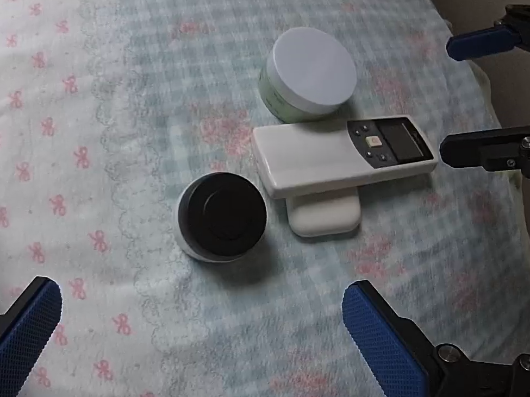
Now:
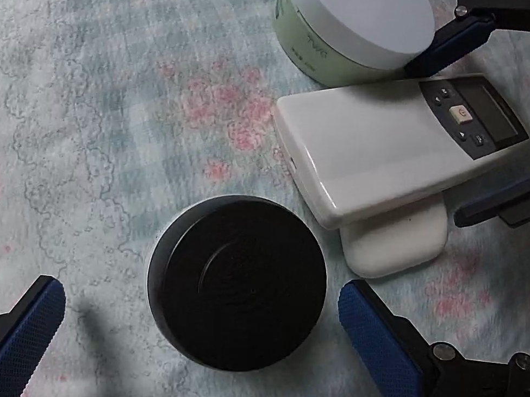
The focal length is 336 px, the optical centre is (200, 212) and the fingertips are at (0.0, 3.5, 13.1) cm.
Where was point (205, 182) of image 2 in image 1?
[210, 171]
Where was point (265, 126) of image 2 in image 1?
[246, 144]
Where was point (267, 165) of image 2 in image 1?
[245, 166]
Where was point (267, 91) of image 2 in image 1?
[249, 123]
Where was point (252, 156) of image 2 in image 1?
[237, 159]
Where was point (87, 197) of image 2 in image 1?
[144, 173]
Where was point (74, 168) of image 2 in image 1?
[137, 156]
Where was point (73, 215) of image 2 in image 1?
[134, 183]
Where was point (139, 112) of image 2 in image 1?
[176, 130]
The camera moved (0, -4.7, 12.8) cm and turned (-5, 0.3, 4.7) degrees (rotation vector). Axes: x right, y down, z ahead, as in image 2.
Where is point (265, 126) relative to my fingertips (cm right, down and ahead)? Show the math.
Same point in image 1: (246, 144)
Lens distortion: small
Corrected for the turn = (246, 144) rotated by (5, -0.3, -4.7) degrees = (238, 109)
Shift in x = 238 - 265 = -27 px
Pixels from centre = 238 - 200 = 38 px
Depth = (focal length * move right - pixels from centre * move ahead) / shift = (336 * 0 - 38 * 12.8) / (-27) = (0 - 486.4) / (-27) = -486.4 / (-27) = 18.0 cm
Right of the camera ≈ 3.6 cm
Down from the camera ≈ -4.8 cm
From the fingertips = (right, down, depth) - fingertips = (3.6, -4.8, 18.0) - (0.0, 3.5, 13.1) = (3.6, -8.3, 4.9) cm
Would the fingertips close on that exact spot? no
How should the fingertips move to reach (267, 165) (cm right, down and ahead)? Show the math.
Same point in image 1: (245, 166)
Lens distortion: small
Corrected for the turn = (245, 166) rotated by (5, -0.3, -4.7) degrees = (239, 132)
Shift in y = 132 - 165 = -33 px
Pixels from centre = 132 - 212 = -80 px
Depth = (focal length * move down - pixels from centre * move ahead) / shift = (336 * (-4.7) - (-80) * 12.8) / (-33) = (-1579.2 - (-1024)) / (-33) = -555.2 / (-33) = 16.8 cm
Right of the camera = (x - centre x) * depth / focal length = (267 - 200) * 16.8 / 336 = 3.4 cm
Down from the camera = (y - centre y) * depth / focal length = (165 - 212) * 16.8 / 336 = -2.4 cm
From the fingertips = (right, down, depth) - fingertips = (3.4, -2.4, 16.8) - (0.0, 3.5, 13.1) = (3.4, -5.9, 3.7) cm
Would the fingertips close on that exact spot? no
